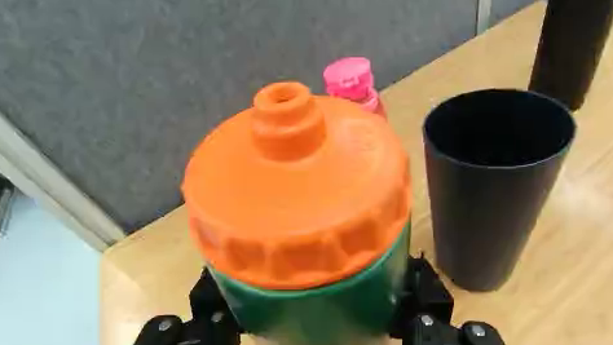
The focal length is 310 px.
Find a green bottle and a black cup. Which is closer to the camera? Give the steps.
Green bottle: pixel (327, 310), depth ≈ 8.5 cm
Black cup: pixel (495, 189), depth ≈ 18.6 cm
Depths: 8.5 < 18.6
Closer to the camera: green bottle
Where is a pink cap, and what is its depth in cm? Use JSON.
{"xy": [349, 78], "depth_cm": 29.9}
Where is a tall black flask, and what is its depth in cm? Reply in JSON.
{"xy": [580, 8], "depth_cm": 34.6}
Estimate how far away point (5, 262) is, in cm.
170.0
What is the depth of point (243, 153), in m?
0.084
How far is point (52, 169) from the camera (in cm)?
38.8
